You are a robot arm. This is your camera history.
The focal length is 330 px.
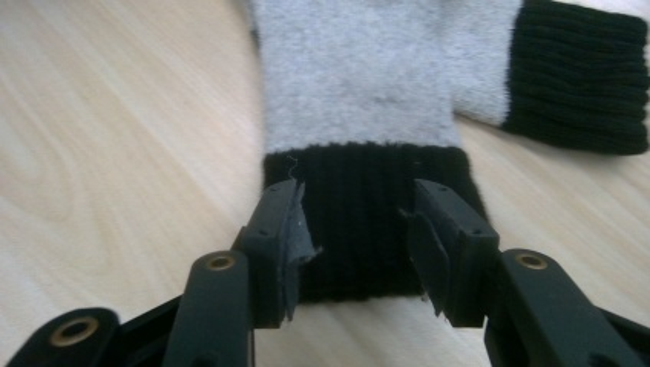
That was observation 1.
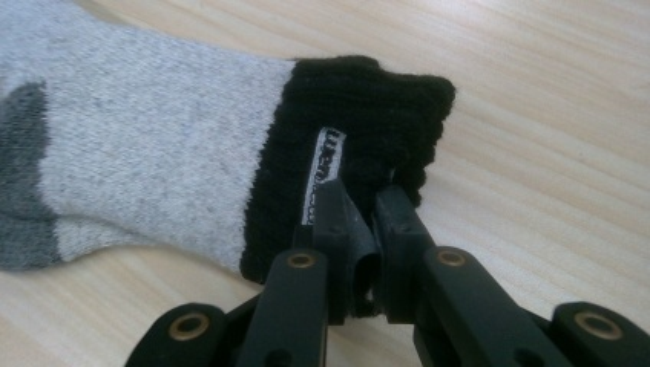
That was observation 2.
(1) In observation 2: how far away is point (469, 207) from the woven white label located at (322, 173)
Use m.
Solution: ~0.074 meters.
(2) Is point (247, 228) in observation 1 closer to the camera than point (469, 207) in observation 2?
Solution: Yes.
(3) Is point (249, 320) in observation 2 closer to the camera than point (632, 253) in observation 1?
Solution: Yes.
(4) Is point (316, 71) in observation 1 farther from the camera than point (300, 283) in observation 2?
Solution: Yes.
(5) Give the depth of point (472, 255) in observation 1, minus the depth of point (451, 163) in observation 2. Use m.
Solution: -0.085 meters.
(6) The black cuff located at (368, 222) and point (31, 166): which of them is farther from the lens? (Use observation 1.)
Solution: Point (31, 166).
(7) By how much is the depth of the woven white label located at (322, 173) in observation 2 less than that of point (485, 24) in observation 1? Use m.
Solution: 0.053 meters.
